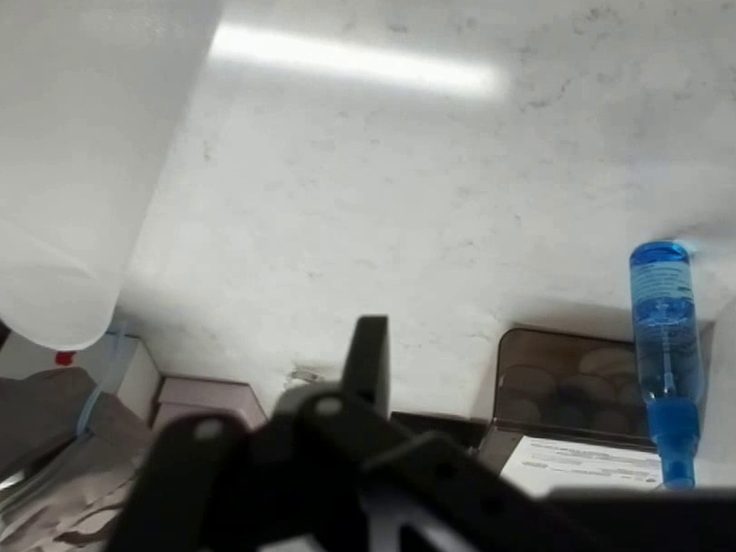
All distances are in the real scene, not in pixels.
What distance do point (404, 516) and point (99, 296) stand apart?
1.365 ft

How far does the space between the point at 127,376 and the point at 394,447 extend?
47.0cm

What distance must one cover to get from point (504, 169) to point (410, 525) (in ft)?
0.807

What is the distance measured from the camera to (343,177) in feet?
1.104

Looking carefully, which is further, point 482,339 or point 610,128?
point 482,339

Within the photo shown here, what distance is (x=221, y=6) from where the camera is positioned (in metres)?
0.264

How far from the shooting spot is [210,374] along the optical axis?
0.584 meters

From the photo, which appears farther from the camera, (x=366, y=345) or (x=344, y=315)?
(x=344, y=315)

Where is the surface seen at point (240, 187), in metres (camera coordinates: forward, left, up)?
(0.358, 0.066, 0.047)

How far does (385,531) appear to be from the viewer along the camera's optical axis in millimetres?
97

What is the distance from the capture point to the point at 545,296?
40.0 cm

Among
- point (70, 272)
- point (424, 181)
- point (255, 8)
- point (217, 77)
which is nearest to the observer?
point (255, 8)

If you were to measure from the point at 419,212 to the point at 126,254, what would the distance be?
0.195 metres

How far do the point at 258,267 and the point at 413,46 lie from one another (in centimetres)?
20.0

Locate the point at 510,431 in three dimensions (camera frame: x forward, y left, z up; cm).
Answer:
(40.2, -8.7, -9.5)

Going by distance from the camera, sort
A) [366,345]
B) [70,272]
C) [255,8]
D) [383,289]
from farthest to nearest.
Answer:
[70,272]
[383,289]
[255,8]
[366,345]

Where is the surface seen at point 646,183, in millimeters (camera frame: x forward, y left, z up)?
(306, -133, 44)

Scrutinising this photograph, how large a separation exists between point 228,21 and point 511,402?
26.9 centimetres

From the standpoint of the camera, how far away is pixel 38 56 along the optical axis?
30.5 cm

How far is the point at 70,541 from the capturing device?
497 millimetres

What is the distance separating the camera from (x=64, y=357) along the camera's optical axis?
0.523 m

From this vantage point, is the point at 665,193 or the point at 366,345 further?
the point at 665,193

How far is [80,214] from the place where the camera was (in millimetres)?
405
